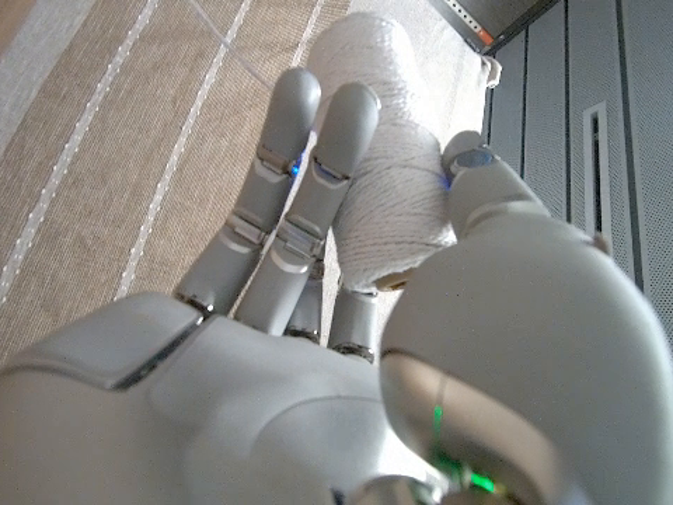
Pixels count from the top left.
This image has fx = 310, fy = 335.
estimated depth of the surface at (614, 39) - 131.2 cm
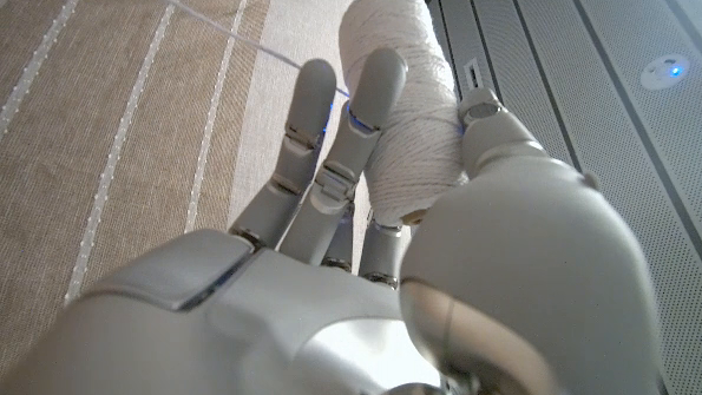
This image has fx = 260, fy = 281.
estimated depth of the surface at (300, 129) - 10.3 cm
